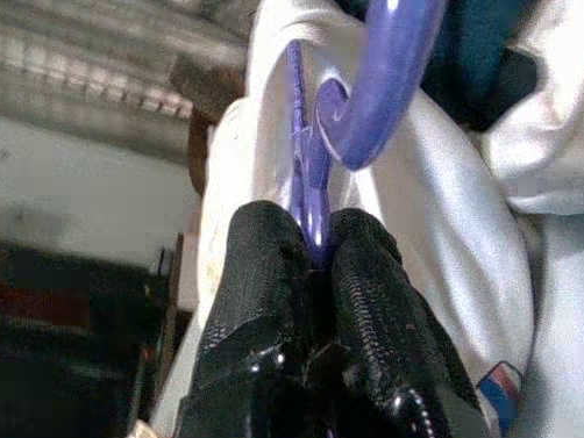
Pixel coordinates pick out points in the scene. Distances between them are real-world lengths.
From pixel <564, 399> to pixel <212, 311> it is six inches.
Pixel <308, 208> has a depth from the camera of three inches.
The picture puts pixel <547, 358> at a depth of seven inches.
Relative to the camera, pixel <564, 399> is deeper than pixel <279, 374> by five inches.
